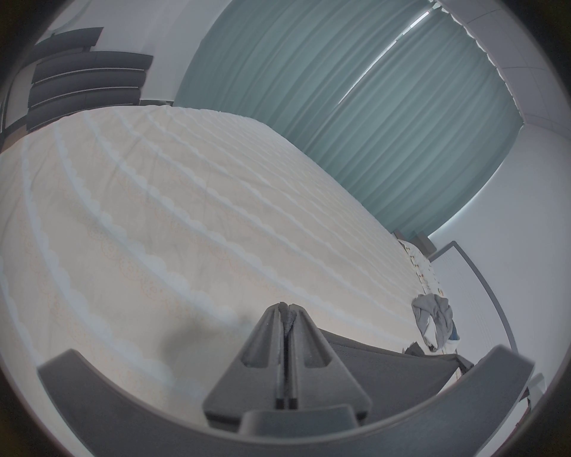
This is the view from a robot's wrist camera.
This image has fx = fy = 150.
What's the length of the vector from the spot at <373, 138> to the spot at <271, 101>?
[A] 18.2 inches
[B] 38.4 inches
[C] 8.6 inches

[B] 38.4 inches

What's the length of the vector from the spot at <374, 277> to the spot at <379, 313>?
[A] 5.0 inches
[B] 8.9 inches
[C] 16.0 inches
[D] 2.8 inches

[A] 5.0 inches

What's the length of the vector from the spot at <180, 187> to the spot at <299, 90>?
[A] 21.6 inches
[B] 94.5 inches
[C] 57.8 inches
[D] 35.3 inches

[C] 57.8 inches

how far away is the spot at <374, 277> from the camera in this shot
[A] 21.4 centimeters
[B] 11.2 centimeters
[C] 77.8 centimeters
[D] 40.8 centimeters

[D] 40.8 centimeters

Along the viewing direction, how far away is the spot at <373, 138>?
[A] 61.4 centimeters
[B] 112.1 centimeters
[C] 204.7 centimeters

[B] 112.1 centimeters

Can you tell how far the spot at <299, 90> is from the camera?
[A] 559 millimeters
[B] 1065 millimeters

[B] 1065 millimeters

